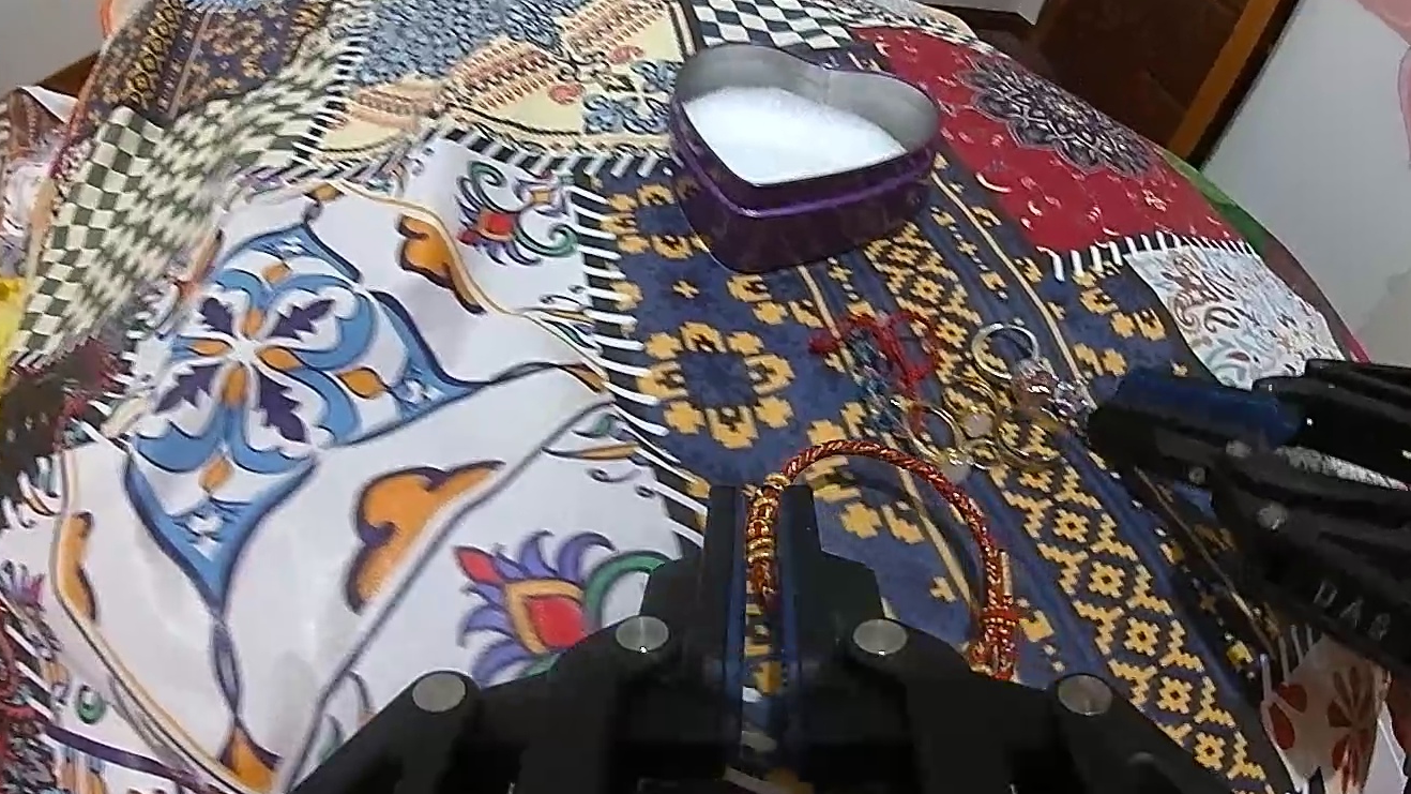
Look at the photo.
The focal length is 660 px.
Query: Quick check: width of the purple heart-shaped jewelry box? (in centimeters)
Result: I'd put it at 9.0 cm.
Query: Looking at this photo, is the purple heart-shaped jewelry box or the patchwork bedspread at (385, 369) farther from where the picture was taken?
Result: The purple heart-shaped jewelry box is further.
